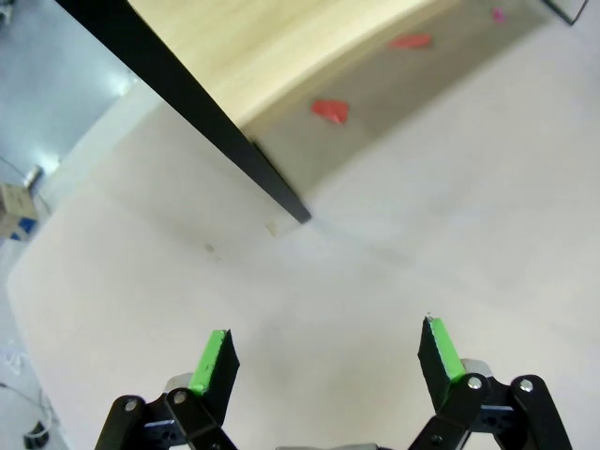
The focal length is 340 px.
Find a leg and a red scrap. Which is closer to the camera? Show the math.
Leg: pixel (113, 22), depth ~ 5.9 cm
Red scrap: pixel (334, 110), depth ~ 29.7 cm
Compare the depths: 5.9 < 29.7
Answer: leg
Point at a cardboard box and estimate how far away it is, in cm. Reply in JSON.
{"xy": [17, 210], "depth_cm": 133.3}
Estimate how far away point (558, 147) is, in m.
0.253
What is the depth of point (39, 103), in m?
1.246
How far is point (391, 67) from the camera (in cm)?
29.4
